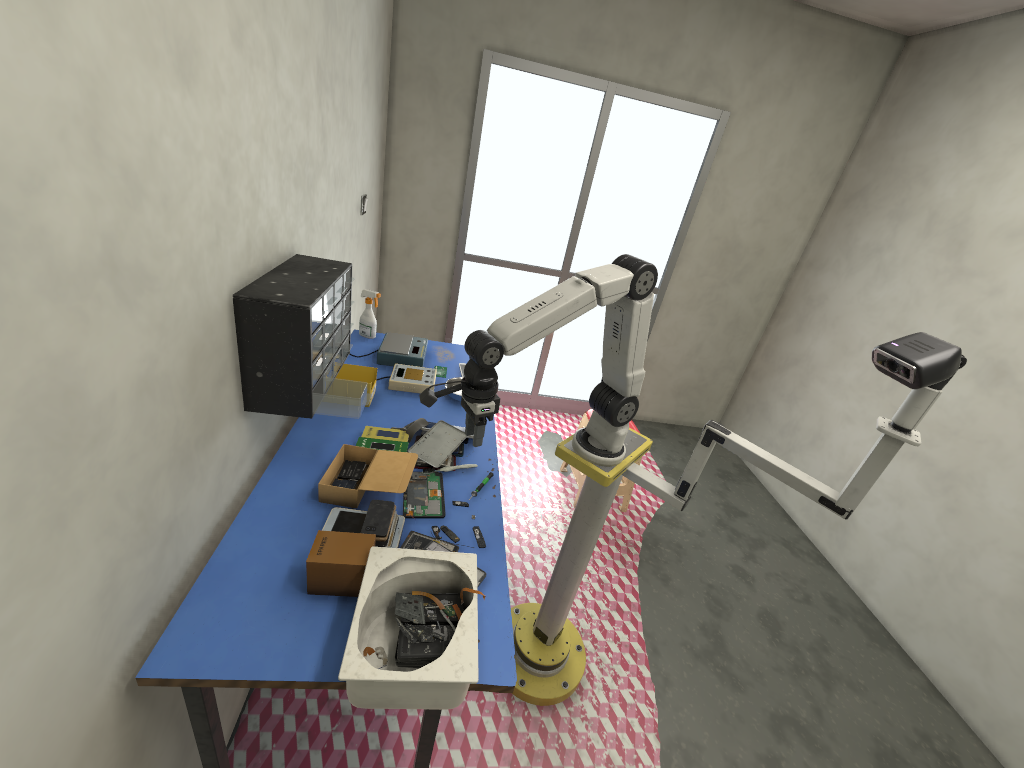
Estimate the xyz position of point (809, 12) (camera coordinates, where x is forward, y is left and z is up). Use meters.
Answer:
(2.307, -1.557, 1.944)

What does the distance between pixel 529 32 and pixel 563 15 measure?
0.609 feet

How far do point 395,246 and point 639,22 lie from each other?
1760 millimetres

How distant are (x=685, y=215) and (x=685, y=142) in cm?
40.0

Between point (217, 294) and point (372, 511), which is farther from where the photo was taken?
point (372, 511)

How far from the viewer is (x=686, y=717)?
158.1cm

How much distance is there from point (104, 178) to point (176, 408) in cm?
39.5

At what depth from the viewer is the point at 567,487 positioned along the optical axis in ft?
8.454

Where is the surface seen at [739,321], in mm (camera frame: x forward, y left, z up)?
(3133, -1616, 444)

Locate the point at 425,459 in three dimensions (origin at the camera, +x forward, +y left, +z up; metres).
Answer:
(1.339, 0.263, -0.229)

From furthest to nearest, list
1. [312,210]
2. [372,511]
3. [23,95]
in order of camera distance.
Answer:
[312,210]
[372,511]
[23,95]

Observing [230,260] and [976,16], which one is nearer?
[230,260]

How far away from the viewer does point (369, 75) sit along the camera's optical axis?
1879 mm

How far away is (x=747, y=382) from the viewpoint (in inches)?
129.46

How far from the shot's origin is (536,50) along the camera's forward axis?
229.1 cm

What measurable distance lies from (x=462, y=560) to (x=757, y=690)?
1.561 m

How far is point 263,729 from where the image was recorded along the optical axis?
1.318m

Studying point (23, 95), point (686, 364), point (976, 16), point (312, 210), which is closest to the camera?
point (23, 95)

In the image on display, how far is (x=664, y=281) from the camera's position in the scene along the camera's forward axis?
9.528 ft

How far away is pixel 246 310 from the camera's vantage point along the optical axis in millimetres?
969

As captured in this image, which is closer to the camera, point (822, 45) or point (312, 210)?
point (312, 210)

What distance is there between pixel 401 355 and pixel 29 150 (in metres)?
1.366

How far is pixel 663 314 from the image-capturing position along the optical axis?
3.060 metres
